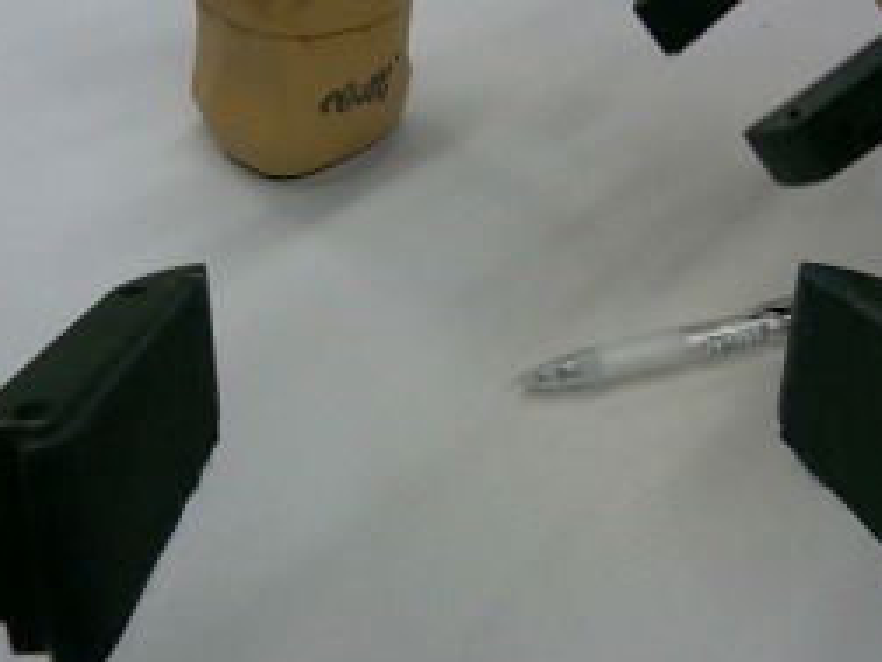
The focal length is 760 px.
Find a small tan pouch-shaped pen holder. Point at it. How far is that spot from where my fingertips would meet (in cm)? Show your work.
Where the fingertips would meet: at (505, 303), depth: about 11.4 cm
Small tan pouch-shaped pen holder: at (299, 61), depth: about 25.3 cm
Forward = object depth - fingertip depth = 25.3 - 11.4 = 13.9 cm
Right of the fingertips: about -5.7 cm
Down from the fingertips: about -7.1 cm
Straight-line distance = sqrt(forward^2 + right^2 + down^2) = sqrt(13.9^2 + (-5.7)^2 + (-7.1)^2) = 16.6 cm
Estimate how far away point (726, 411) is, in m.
0.235
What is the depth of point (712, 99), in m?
0.359
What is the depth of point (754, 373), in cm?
24.6
